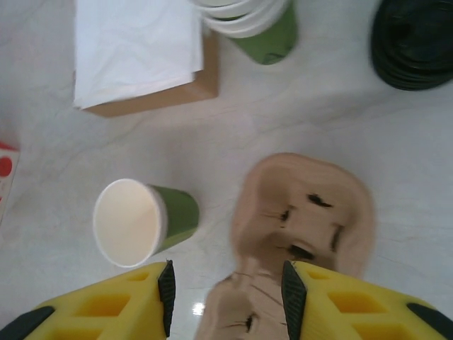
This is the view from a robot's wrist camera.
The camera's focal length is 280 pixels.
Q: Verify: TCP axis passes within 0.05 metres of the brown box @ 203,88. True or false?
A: true
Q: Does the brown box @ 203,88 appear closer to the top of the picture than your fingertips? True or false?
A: True.
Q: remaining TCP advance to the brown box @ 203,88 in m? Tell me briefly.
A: 0.28 metres in the pointing direction.
